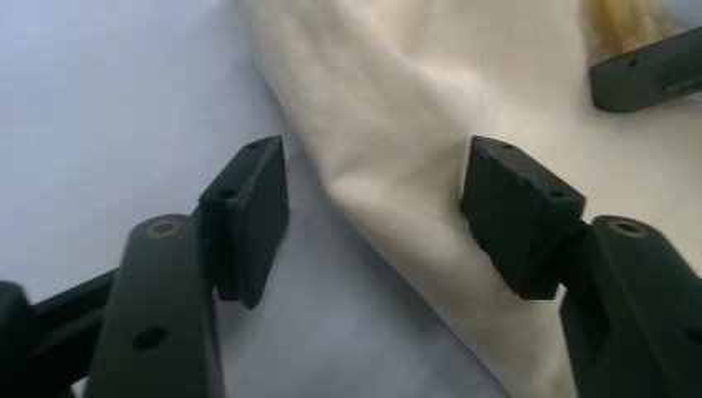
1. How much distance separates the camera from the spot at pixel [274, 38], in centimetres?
Roughly 9.2 cm.
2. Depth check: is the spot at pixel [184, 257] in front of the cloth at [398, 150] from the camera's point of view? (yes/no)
yes
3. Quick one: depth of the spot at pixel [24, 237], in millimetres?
Roughly 88 mm from the viewpoint.
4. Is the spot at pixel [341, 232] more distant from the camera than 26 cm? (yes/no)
no
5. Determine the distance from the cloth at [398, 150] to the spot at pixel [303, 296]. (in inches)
roughly 1.9 in
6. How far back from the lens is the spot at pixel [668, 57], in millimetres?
Its depth is about 111 mm.
